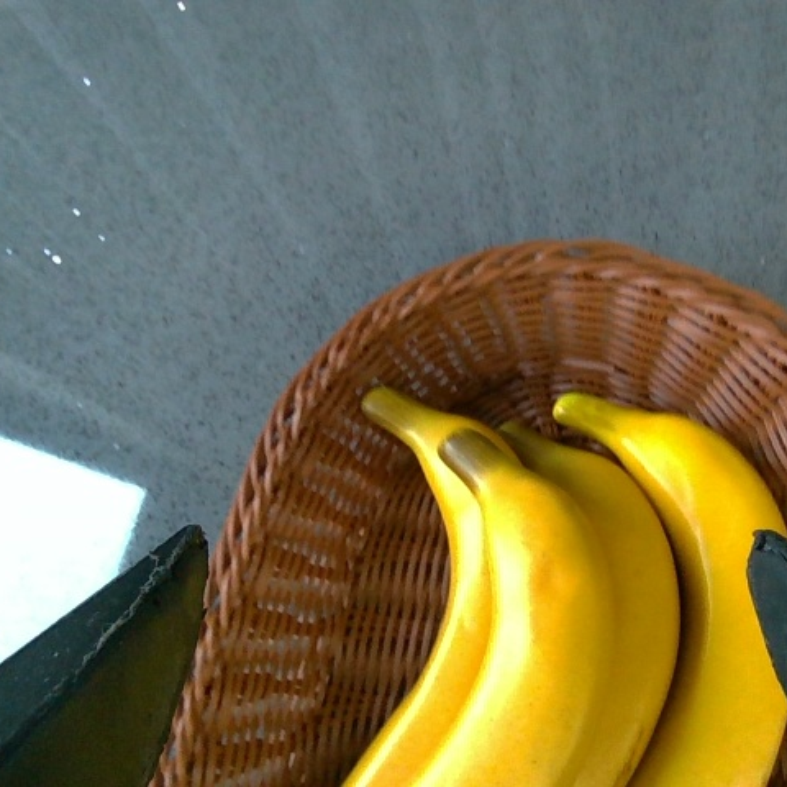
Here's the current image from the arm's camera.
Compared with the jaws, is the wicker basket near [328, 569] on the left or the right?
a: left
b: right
a

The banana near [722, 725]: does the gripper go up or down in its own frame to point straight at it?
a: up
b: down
b

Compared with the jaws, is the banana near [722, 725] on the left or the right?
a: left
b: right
b

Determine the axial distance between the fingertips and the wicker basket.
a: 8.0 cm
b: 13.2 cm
b

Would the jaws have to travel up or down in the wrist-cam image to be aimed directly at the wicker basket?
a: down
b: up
a

